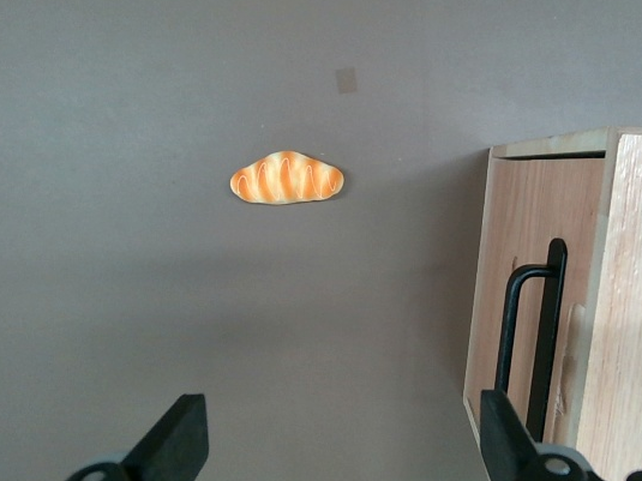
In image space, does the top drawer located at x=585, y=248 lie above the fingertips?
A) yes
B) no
A)
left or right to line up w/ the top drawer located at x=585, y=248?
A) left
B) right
B)
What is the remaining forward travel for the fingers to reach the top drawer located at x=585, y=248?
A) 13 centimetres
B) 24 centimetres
A)
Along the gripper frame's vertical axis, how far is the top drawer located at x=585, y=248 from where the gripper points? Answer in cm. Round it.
Up: 2 centimetres
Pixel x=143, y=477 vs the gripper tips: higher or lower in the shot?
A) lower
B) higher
A)
